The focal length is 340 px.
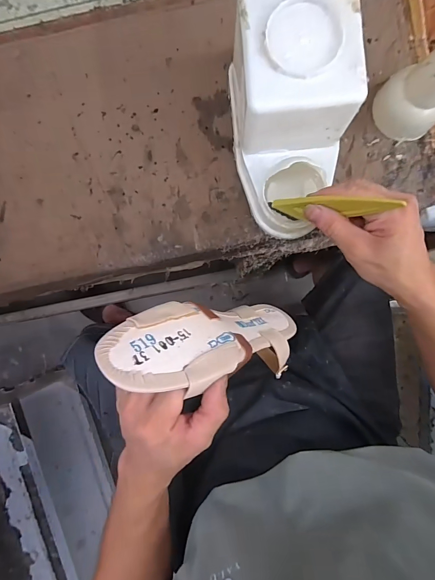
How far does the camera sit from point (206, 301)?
3.576 feet

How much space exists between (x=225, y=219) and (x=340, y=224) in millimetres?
140

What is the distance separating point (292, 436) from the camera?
1.354 ft

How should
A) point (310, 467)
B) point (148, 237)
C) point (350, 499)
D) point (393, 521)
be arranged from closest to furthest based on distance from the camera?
point (393, 521) < point (350, 499) < point (310, 467) < point (148, 237)

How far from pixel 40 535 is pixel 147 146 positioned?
743 mm

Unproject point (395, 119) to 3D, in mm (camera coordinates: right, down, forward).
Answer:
(194, -185, 385)

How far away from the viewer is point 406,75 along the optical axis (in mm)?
359

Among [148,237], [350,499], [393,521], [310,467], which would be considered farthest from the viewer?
[148,237]

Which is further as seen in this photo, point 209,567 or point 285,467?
point 285,467

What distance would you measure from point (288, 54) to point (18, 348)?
3.852ft

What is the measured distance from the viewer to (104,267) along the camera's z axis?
1.306 feet

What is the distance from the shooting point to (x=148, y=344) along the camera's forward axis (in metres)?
0.27

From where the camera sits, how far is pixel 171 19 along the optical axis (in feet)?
1.34

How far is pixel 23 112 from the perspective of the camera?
1.321 ft

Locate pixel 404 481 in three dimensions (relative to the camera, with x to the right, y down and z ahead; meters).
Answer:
(0.163, 0.169, 0.293)

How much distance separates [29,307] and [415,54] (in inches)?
37.99

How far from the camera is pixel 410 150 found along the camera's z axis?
39.9 centimetres

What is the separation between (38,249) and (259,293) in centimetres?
77.2

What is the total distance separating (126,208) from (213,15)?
0.24m

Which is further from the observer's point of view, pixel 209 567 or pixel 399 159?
pixel 399 159

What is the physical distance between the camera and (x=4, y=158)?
40.2cm

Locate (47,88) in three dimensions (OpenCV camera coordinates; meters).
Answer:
(-0.199, -0.234, 0.405)

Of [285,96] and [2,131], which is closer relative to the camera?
[285,96]
